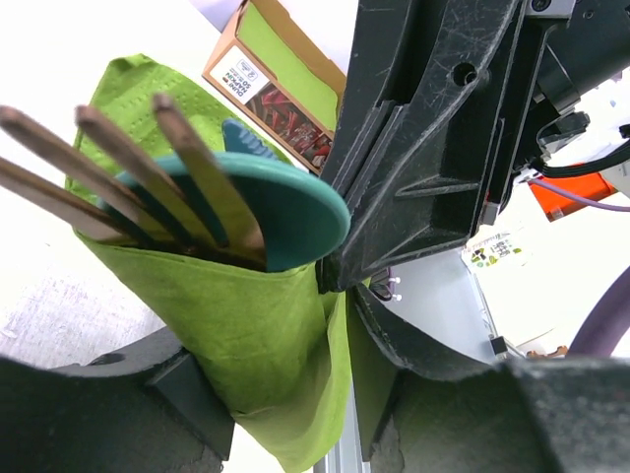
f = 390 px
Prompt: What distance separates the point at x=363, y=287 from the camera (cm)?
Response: The point at x=363, y=287 sits about 13.1 centimeters away.

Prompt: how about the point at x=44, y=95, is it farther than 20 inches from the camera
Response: No.

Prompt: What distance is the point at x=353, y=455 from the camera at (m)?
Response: Roughly 0.322 meters.

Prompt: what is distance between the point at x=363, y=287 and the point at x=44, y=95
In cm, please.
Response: Somewhere around 26.9 centimeters.

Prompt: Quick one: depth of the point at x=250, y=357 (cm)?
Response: Approximately 9.2 centimeters.

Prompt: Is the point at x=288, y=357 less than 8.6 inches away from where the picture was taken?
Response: Yes.

